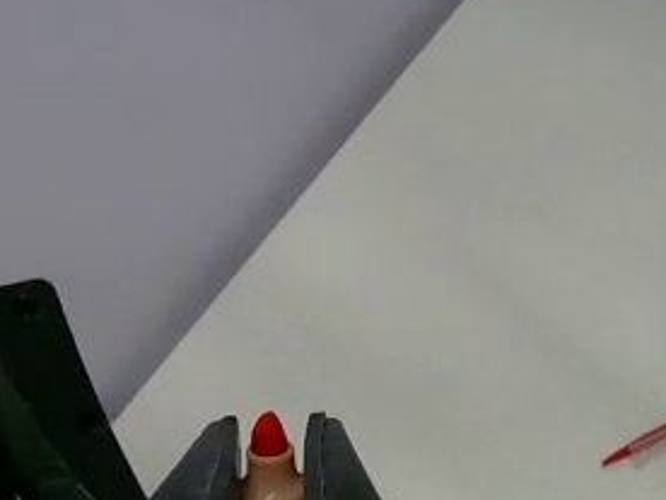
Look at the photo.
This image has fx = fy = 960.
### Which is the more distant of the surface at (x=604, y=365) and the surface at (x=223, y=467)?
the surface at (x=604, y=365)

### What depth would a depth sensor at the camera report for the surface at (x=44, y=349)?
21.9 centimeters

### The surface at (x=447, y=312) and the surface at (x=520, y=469): which of them is farther from the lens?
the surface at (x=447, y=312)

### If I drew a straight line from the surface at (x=346, y=329) to the surface at (x=604, y=365), how long would it be?
18.0 centimeters

### At what distance from the camera does the surface at (x=346, y=329) appear?
61.0 centimeters

